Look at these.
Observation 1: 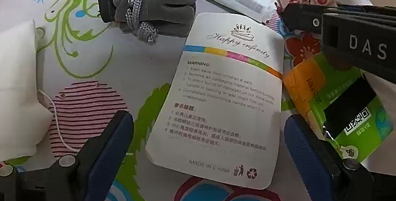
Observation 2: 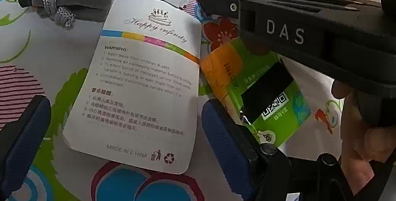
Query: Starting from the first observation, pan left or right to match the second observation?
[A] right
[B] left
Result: A
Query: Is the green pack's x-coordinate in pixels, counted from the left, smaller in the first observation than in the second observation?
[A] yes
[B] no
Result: B
